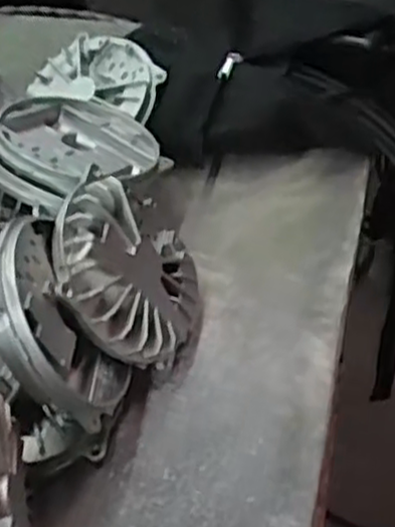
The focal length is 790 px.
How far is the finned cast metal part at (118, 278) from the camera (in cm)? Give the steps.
Endpoints: (120, 180), (122, 362)
Actual span ≈ 10.4 cm
Span in pixels = √((122 - 120)² + (362 - 180)²) = 182 px
Depth = focal length × actual span / span in pixels = 790 × 10.4 / 182 = 45.1 cm
